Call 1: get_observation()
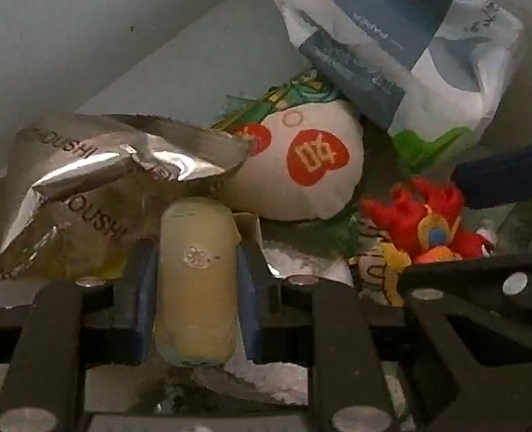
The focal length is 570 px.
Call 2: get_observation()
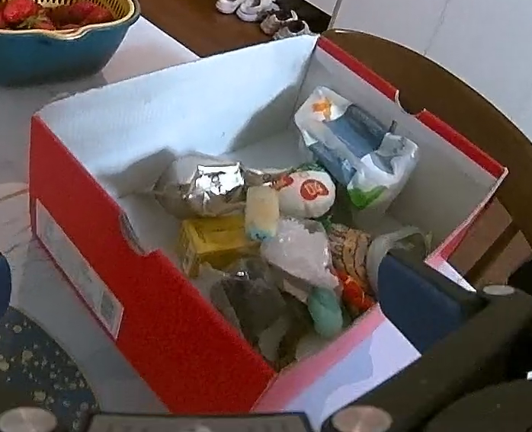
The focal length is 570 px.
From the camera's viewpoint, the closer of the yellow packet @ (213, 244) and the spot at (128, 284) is the spot at (128, 284).
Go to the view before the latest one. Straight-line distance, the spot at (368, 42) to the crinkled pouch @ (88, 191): 0.114 m.
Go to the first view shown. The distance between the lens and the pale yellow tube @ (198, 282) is 0.149 m.
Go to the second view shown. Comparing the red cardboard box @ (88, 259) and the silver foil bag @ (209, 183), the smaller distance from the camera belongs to the red cardboard box.
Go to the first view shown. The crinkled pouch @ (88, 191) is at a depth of 0.168 m.
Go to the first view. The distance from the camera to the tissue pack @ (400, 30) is 0.207 m.
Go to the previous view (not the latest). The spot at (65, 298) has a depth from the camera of 0.100 m.
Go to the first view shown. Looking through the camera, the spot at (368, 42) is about 0.204 m away.
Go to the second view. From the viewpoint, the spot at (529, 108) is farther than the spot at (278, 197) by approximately 1.438 m.
